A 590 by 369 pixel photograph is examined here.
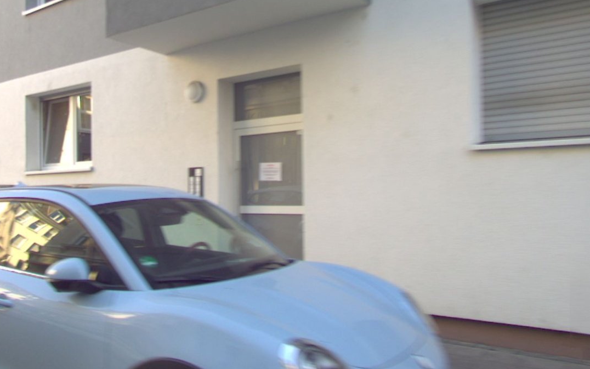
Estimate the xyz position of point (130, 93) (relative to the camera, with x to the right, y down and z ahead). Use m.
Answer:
(-2.33, -1.25, 7.47)

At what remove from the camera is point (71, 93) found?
859 centimetres

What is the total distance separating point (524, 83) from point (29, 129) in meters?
7.44

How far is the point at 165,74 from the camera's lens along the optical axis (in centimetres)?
711

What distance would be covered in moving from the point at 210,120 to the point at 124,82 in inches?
66.4

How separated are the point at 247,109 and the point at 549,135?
3.27 meters

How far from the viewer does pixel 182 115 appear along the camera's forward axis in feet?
22.9

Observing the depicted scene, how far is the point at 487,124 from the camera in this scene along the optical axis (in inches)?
215

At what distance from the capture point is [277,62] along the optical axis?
6268 millimetres

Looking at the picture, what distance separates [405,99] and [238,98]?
225cm

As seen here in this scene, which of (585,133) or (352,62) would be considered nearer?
(585,133)

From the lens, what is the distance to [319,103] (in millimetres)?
5990

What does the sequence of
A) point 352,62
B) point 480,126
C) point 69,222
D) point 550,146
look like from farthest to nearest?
point 352,62
point 480,126
point 550,146
point 69,222

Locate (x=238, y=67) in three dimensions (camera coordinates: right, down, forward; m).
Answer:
(-0.69, -1.36, 6.56)

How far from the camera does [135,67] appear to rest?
7421 mm

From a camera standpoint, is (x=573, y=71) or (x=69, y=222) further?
(x=573, y=71)

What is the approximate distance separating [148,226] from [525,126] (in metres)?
3.75

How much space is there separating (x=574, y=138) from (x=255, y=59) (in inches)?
128

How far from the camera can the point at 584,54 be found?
16.7ft

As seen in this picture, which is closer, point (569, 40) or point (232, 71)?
point (569, 40)

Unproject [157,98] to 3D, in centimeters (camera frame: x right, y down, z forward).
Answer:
(-186, -113, 720)

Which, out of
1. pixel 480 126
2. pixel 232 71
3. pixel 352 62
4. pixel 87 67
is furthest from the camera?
pixel 87 67

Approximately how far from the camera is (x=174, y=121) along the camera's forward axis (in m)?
7.05
